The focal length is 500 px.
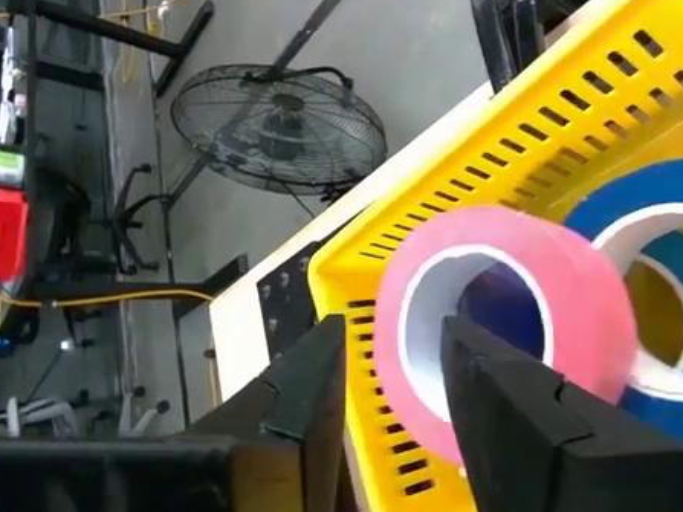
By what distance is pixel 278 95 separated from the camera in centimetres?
135.0

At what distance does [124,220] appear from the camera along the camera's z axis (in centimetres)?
305.8

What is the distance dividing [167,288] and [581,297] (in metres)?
2.304

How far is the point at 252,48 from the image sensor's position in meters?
2.162

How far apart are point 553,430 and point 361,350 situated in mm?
125

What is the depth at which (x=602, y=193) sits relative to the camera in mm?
121

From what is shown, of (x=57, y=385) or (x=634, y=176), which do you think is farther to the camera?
(x=57, y=385)

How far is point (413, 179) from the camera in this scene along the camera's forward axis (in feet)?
0.517

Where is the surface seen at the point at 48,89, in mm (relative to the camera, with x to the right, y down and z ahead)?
(-2075, -1179, 3511)

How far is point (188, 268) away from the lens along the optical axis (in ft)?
8.313

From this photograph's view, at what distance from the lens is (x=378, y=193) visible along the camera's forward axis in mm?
251

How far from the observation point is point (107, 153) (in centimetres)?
355.5

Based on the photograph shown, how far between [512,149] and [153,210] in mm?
3027

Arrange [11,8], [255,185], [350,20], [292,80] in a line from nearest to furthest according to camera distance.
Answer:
[255,185]
[292,80]
[350,20]
[11,8]

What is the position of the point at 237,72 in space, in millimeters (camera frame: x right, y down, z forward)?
(-292, -515, 1396)

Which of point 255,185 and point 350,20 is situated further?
point 350,20

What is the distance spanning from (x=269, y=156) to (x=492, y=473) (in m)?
1.210

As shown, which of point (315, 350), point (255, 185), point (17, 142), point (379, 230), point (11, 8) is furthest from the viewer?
point (11, 8)

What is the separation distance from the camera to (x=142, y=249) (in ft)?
9.918

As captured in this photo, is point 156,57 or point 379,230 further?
point 156,57

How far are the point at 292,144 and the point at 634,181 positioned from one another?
1.202 metres

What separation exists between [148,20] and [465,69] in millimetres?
2601

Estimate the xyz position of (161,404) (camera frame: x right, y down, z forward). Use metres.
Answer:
(-1.009, 0.830, 2.769)
